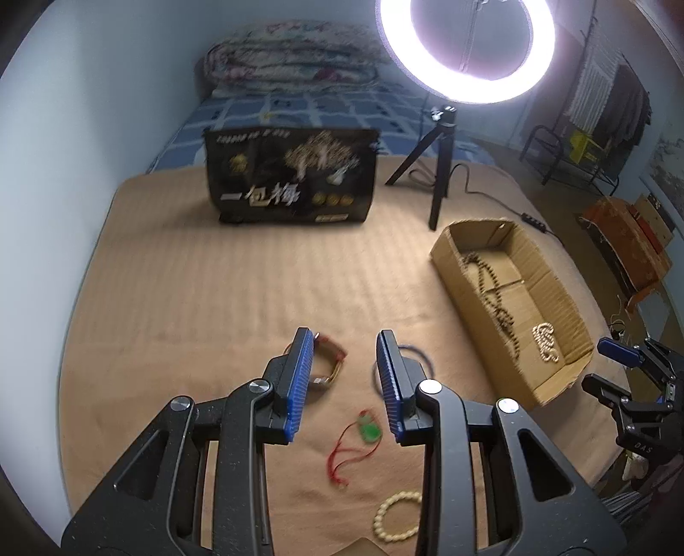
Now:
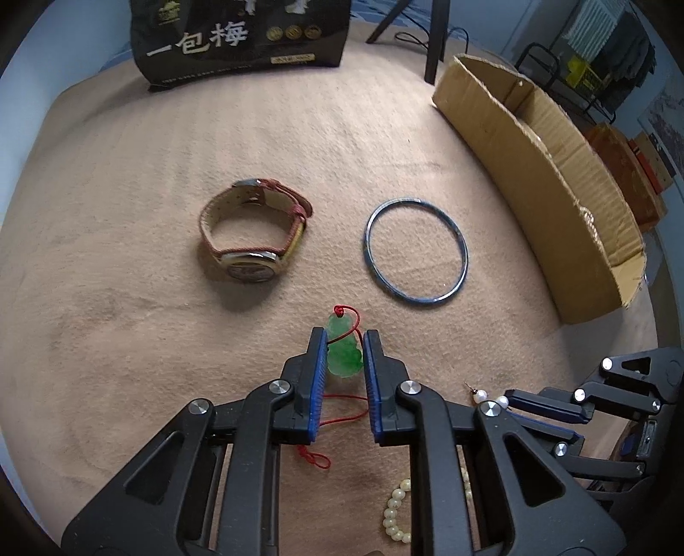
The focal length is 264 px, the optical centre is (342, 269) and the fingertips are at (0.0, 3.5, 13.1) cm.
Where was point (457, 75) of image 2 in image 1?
[445, 245]
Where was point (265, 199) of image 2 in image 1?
[320, 346]
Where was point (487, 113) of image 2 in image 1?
[461, 280]
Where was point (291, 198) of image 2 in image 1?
[336, 349]
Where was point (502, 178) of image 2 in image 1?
[469, 321]
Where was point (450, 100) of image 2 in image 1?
[440, 260]
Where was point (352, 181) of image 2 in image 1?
[369, 333]
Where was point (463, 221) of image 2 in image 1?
[436, 353]
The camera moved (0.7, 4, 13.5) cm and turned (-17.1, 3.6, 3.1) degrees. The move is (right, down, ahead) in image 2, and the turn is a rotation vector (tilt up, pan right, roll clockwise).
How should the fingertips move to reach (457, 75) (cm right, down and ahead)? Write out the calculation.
Same point in image 1: (445, 245)
Lens distortion: too large to triangulate
Depth ~ 17.2 cm
Right of the camera ~ 10.3 cm
Down from the camera ~ -17.4 cm
From the fingertips = (right, down, depth) - fingertips = (10.3, -17.4, 17.2) - (0.0, 3.5, 13.1) = (10.3, -20.9, 4.1) cm
Would closing now pinch that exact spot? no
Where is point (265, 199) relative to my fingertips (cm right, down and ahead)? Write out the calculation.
Same point in image 1: (320, 346)
Lens distortion: too large to triangulate
Depth ~ 15.0 cm
Right of the camera ~ -4.7 cm
Down from the camera ~ -4.3 cm
From the fingertips = (right, down, depth) - fingertips = (-4.7, -4.3, 15.0) - (0.0, 3.5, 13.1) = (-4.7, -7.8, 1.9) cm
Would closing now pinch that exact spot? no
